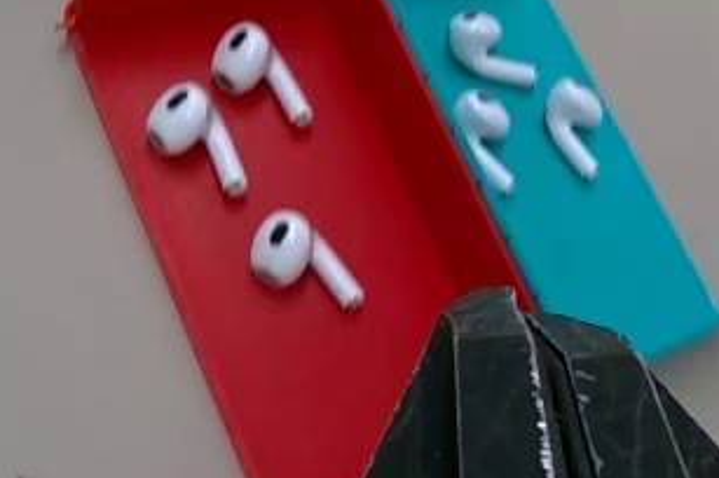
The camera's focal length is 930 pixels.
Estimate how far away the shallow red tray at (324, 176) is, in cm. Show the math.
Physical span ~ 7.9 cm
Opposite edges: (155, 246), (445, 127)
Span in the image = sqrt((445 - 155)**2 + (246 - 127)**2) = 313 px
Distance from the camera = focal length * physical span / span in the image = 930 * 7.9 / 313 = 23.5 cm
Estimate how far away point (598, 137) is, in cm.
28.8
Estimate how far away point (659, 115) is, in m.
0.301
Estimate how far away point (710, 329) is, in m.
0.251
